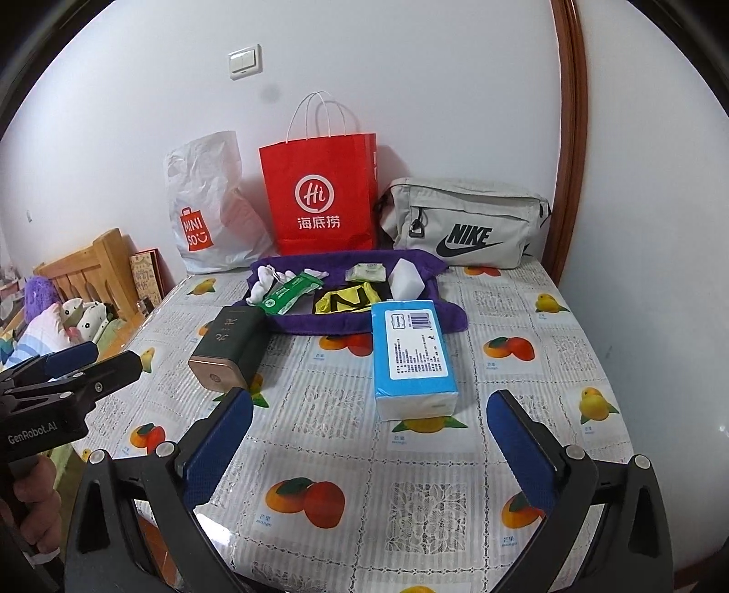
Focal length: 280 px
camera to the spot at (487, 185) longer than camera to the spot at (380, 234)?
Nope.
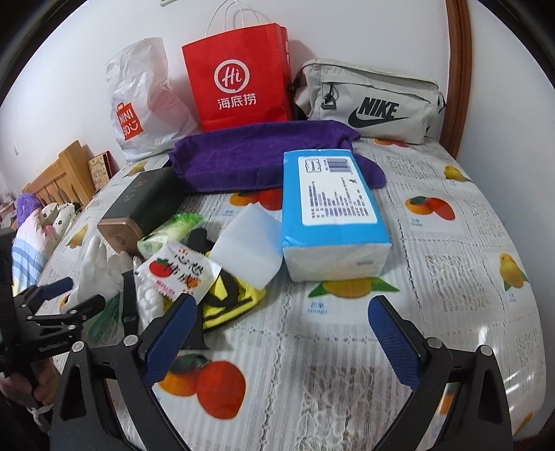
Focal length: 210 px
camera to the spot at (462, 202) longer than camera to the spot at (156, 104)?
Nope.
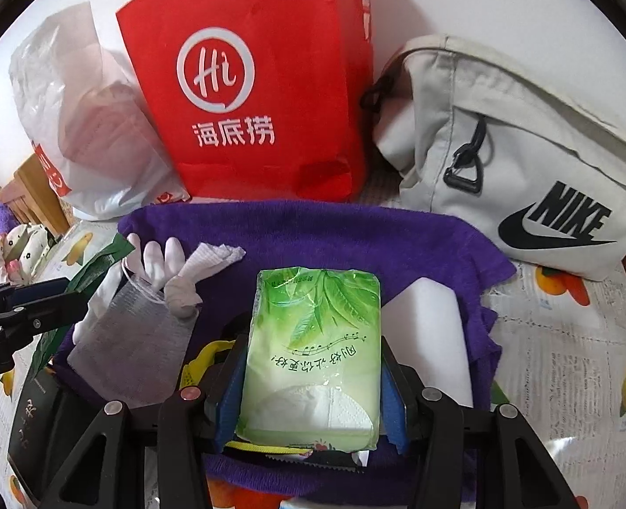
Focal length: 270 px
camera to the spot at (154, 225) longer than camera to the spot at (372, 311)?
Yep.
